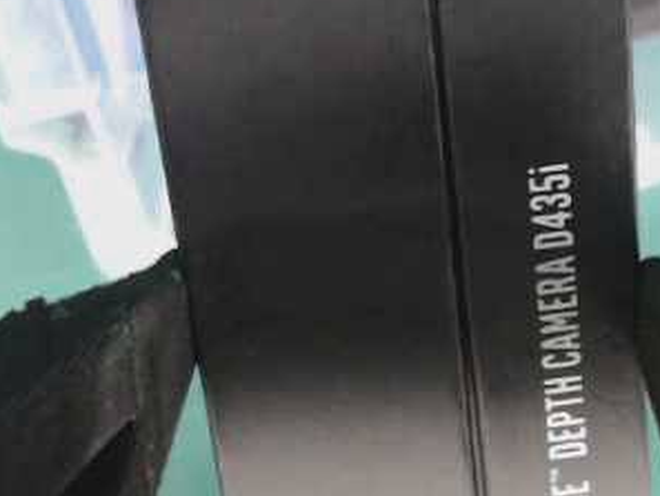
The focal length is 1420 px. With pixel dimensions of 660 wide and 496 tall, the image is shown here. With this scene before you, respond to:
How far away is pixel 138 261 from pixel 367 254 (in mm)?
209

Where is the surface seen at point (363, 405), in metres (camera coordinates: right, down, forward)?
(0.004, 0.019, 0.167)

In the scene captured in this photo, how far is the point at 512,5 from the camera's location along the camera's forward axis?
150 millimetres

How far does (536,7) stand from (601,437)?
5.2cm

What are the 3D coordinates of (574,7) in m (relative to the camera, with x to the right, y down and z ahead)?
(0.026, -0.026, 0.150)

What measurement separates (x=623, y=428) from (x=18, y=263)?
0.392m

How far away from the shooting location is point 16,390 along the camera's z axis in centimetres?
11.8

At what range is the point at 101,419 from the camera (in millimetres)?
134

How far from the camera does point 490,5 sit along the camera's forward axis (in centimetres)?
15.0

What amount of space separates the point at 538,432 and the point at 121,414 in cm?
5.3

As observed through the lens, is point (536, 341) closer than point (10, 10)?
Yes

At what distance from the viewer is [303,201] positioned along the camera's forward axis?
0.520ft

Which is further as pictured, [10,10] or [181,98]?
[10,10]

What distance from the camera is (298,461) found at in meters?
0.170

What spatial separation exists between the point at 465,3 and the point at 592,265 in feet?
0.110

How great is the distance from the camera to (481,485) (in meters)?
0.171

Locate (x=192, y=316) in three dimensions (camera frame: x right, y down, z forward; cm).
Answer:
(-1.6, 0.8, 16.4)

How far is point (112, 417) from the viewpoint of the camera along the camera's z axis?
0.137 metres

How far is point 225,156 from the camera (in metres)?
0.157

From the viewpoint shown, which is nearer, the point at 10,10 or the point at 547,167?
the point at 547,167
